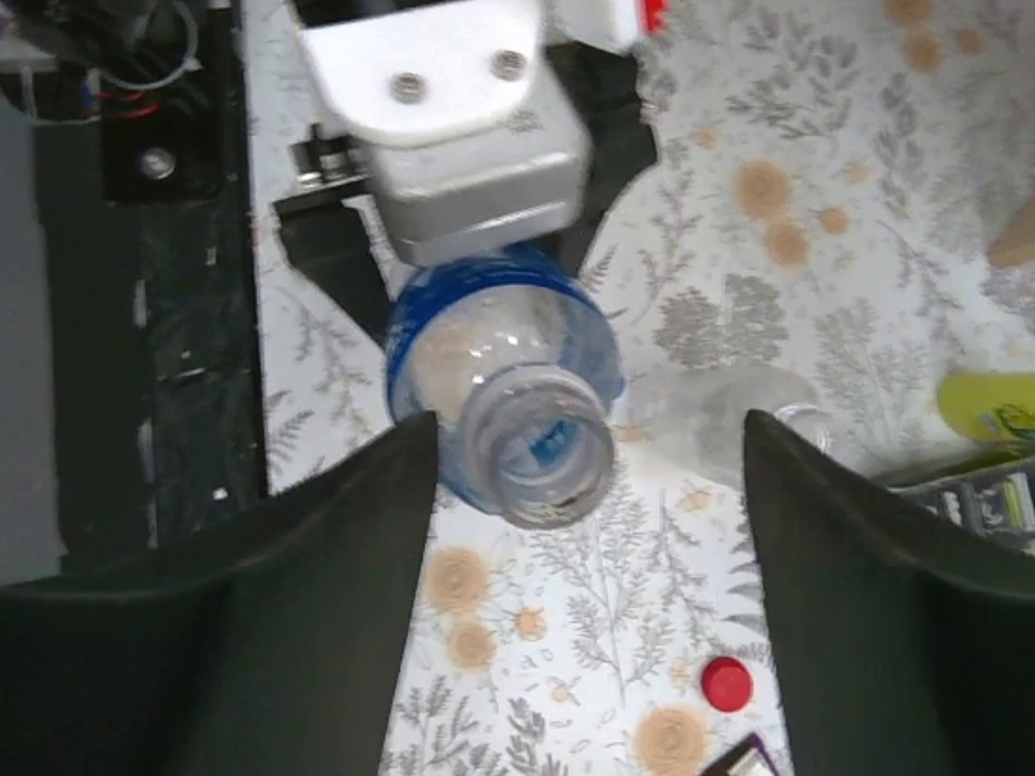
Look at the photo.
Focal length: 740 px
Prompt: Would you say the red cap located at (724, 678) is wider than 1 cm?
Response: Yes.

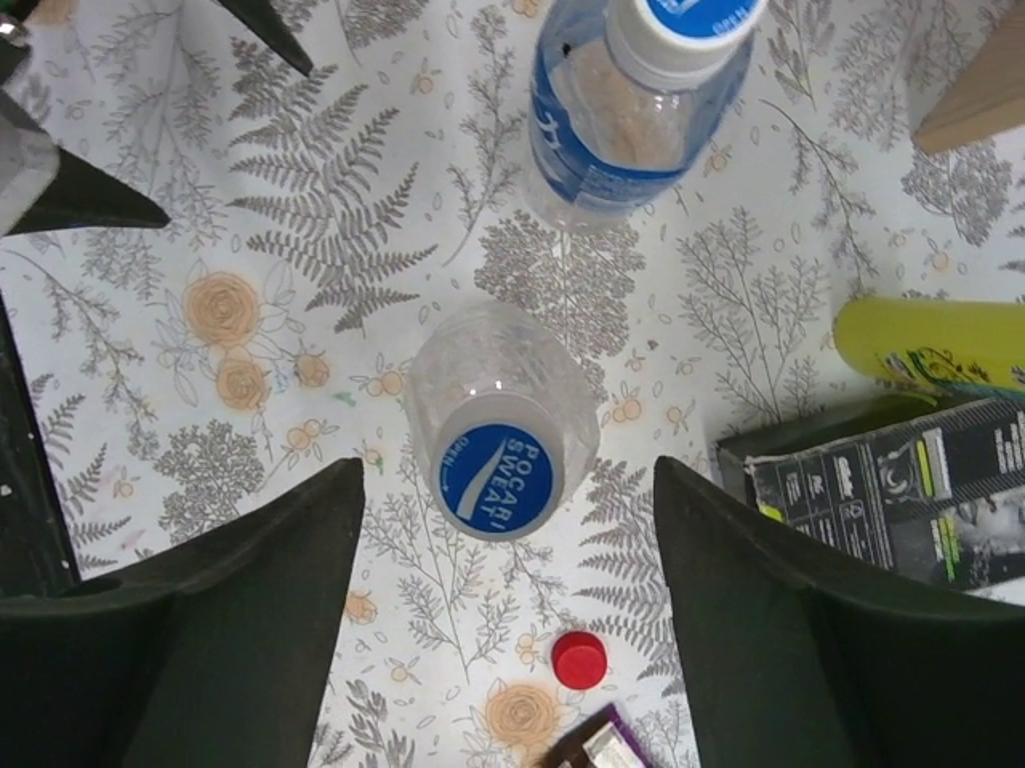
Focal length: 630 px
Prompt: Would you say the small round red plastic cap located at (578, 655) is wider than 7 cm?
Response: No.

